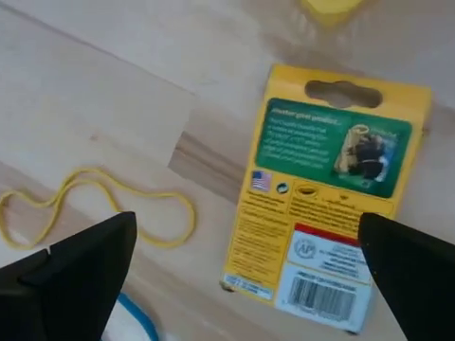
**Question:** Where in the image can you see a flat yellow card packet?
**Answer:** x=327, y=189

